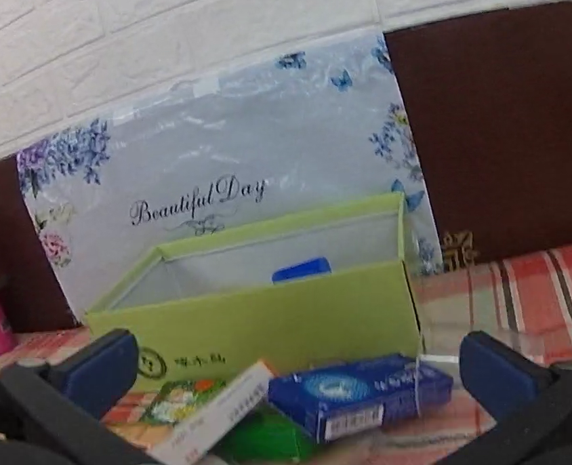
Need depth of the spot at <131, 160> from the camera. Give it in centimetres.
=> 54.7 cm
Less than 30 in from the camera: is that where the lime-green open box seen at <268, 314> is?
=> yes
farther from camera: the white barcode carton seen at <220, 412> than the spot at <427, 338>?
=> no
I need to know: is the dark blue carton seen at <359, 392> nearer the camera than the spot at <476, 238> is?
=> yes
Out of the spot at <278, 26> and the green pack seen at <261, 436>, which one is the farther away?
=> the spot at <278, 26>
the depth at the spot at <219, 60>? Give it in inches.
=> 20.1 in
